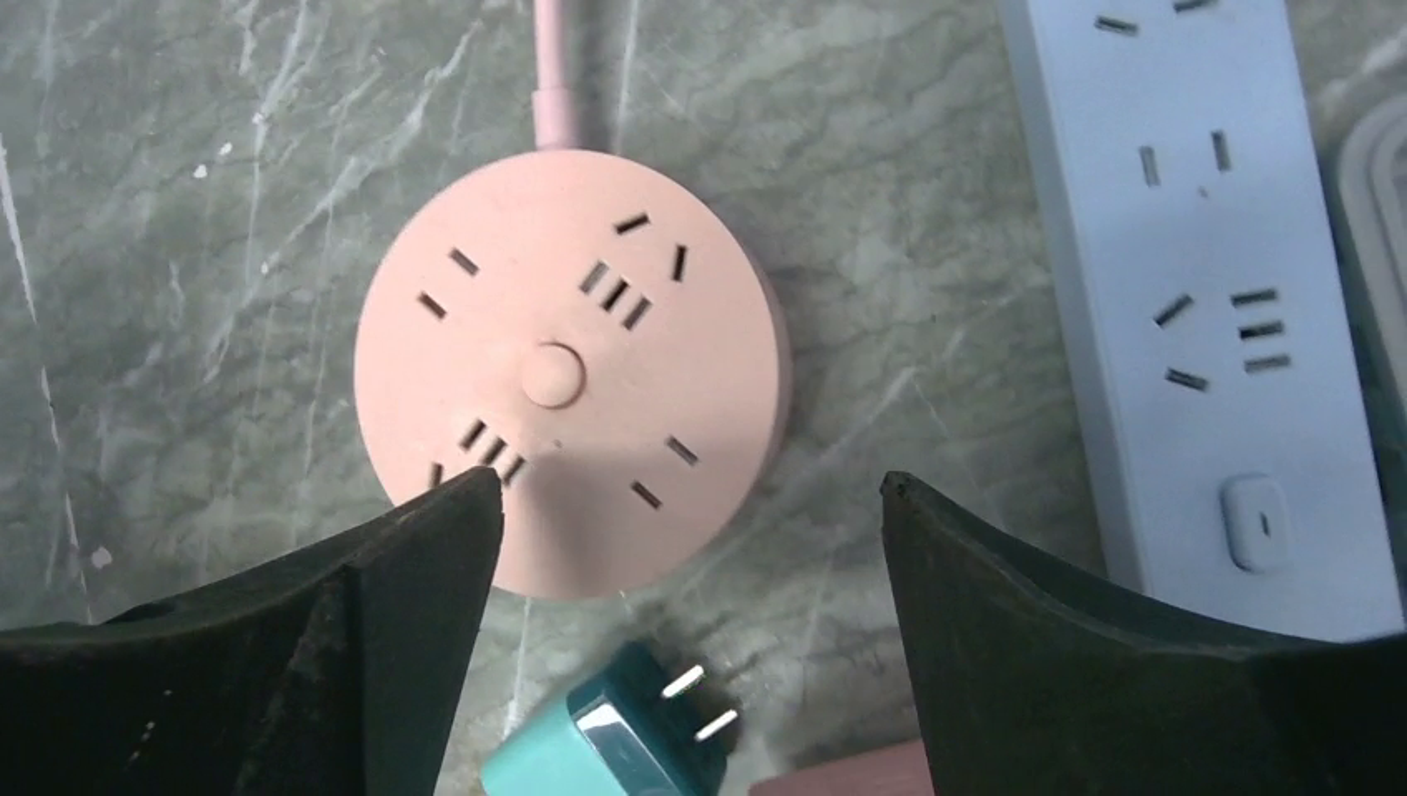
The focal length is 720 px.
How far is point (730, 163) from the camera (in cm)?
18.1
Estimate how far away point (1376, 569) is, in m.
0.132
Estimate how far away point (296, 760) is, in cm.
7.8
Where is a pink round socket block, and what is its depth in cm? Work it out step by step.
Location: (573, 357)
Edge pixels: (403, 233), (738, 507)
Size in the image = sqrt((738 - 403)**2 + (507 - 233)**2) = 433 px
Real size ~ 9.9 cm
Distance = focal length * real size / size in the image = 720 * 9.9 / 433 = 16.5 cm
